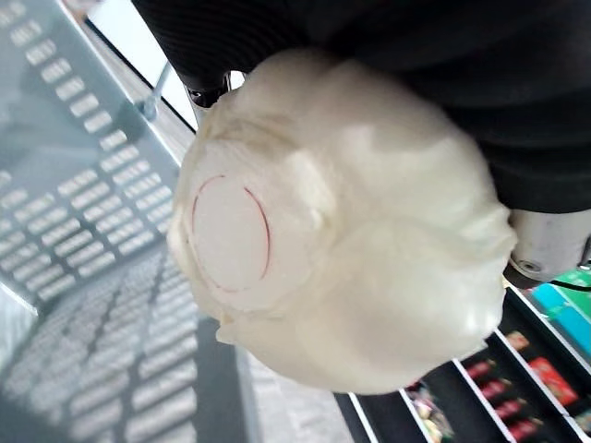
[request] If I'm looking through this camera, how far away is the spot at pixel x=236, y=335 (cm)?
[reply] About 8.4 centimeters.
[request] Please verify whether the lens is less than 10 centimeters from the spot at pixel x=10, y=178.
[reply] No.
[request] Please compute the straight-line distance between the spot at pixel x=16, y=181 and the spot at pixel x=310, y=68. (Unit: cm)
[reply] About 29.7 centimeters.
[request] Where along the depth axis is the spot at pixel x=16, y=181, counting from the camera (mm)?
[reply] About 233 millimeters.
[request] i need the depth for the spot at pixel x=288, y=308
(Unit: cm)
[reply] About 7.3 centimeters.
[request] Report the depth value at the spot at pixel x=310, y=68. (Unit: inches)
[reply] About 2.5 inches.
